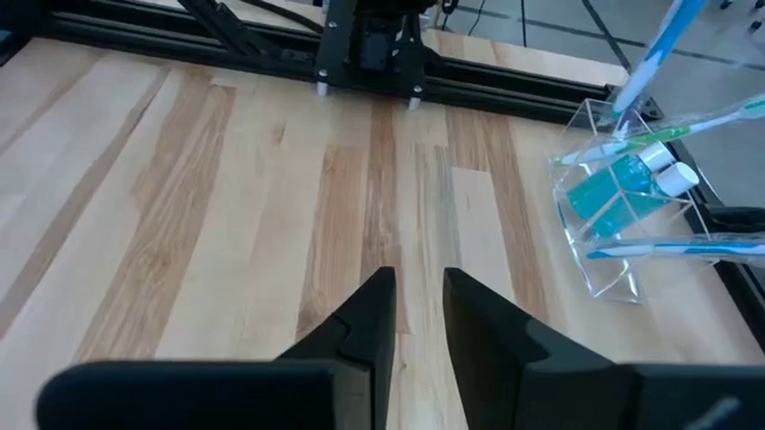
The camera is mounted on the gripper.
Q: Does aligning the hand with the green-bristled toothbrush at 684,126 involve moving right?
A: Yes.
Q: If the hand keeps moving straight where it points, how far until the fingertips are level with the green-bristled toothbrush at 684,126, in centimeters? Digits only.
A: 25.5
